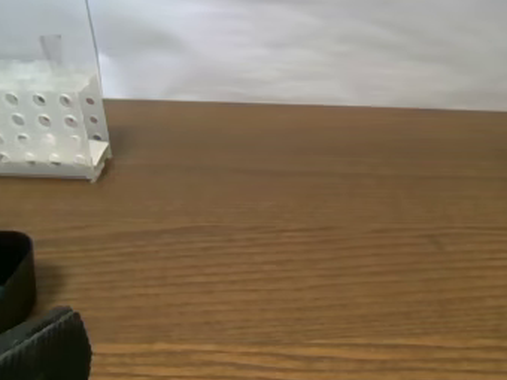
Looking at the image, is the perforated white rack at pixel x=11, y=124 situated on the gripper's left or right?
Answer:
left
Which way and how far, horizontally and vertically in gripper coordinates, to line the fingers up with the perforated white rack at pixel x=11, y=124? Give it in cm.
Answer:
left: 27.8, down: 7.8
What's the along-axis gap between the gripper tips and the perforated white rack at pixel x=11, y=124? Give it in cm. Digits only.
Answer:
32.4
